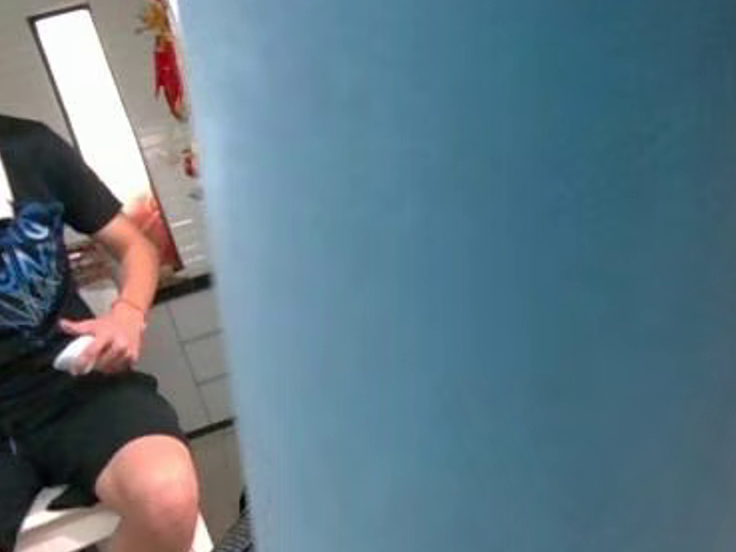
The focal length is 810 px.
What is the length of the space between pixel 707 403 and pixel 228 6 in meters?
0.038

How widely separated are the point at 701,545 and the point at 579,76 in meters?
0.030

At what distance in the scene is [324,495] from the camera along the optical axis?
58mm

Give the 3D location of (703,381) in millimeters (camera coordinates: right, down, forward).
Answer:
(20, 6, 45)

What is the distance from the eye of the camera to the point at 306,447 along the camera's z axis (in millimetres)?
58

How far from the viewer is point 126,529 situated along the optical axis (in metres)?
1.102

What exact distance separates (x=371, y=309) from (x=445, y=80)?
0.048 ft

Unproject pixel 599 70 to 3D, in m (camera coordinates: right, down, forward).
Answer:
(0.012, -0.011, 0.042)

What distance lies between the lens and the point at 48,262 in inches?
49.44

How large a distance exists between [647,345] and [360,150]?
0.067ft

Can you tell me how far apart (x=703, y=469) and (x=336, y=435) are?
0.080ft

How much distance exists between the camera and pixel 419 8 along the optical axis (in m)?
0.044

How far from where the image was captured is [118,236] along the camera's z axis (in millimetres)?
1345

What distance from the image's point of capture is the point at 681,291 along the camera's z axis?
0.044 meters

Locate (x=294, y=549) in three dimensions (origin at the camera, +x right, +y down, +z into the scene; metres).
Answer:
(-0.006, 0.021, 0.062)

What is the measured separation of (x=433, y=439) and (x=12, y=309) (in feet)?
4.209

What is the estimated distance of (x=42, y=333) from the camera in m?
1.248

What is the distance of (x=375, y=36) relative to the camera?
0.150 ft
